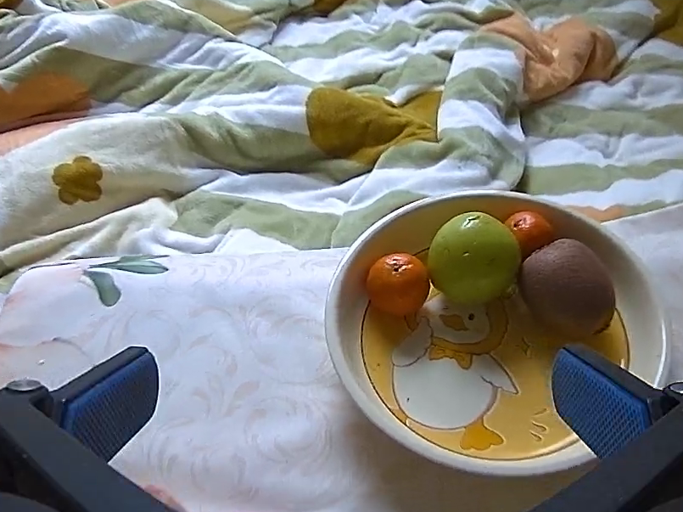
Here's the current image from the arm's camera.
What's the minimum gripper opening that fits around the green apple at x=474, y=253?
5.1 centimeters.

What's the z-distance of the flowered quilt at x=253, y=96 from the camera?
80.1 centimeters.

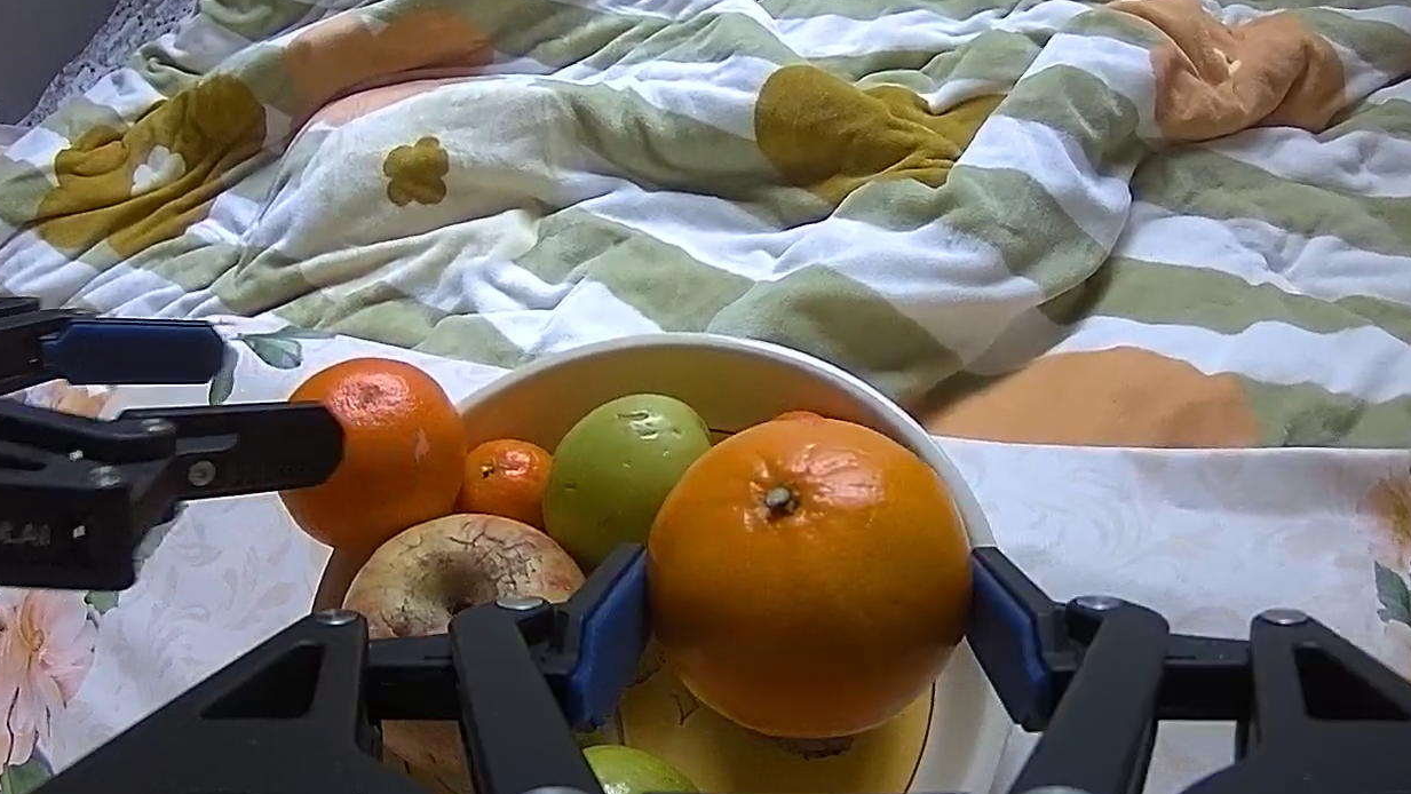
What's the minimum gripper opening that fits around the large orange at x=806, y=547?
4.7 centimeters.

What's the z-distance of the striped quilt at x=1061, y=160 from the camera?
53.2 centimeters.

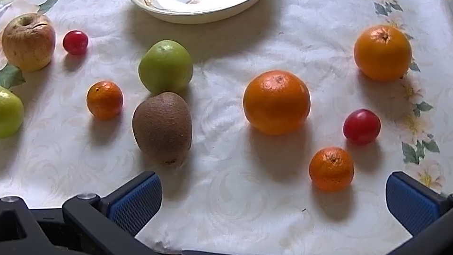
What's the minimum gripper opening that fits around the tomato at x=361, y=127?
3.1 centimeters.

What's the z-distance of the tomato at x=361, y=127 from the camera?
28.4 centimeters.

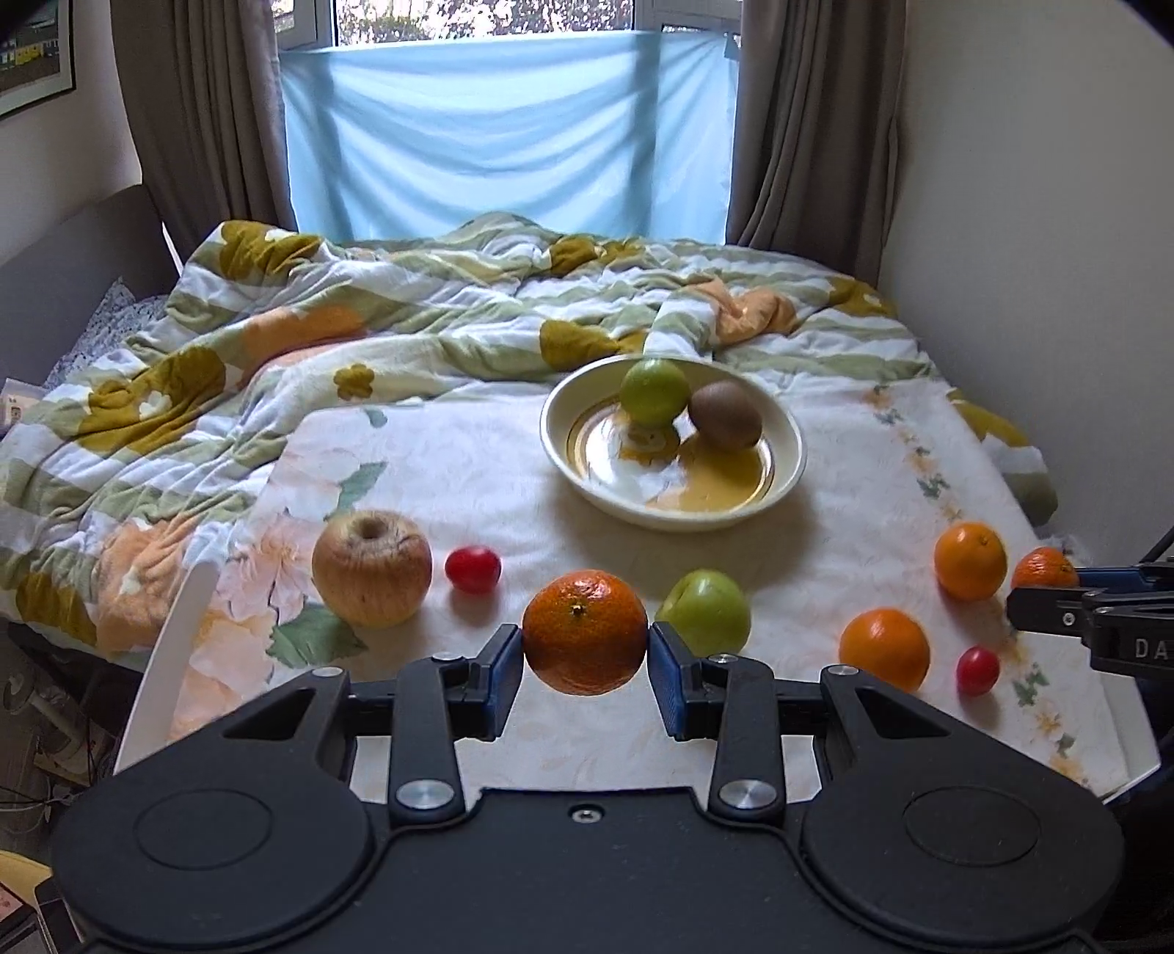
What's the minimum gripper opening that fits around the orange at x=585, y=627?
3.2 centimeters.

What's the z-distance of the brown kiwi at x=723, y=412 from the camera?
38.8 centimeters.

